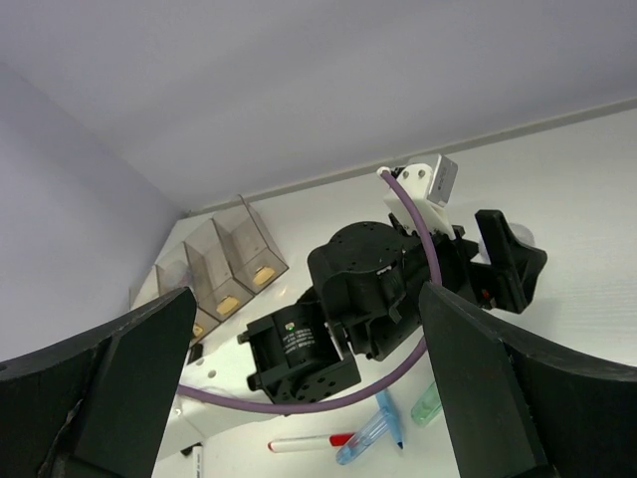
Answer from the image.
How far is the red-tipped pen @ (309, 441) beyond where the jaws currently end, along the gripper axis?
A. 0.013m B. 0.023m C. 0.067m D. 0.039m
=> D
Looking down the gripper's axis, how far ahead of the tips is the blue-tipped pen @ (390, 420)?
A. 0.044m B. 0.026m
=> A
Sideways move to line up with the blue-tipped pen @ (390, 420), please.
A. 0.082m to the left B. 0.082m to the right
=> B
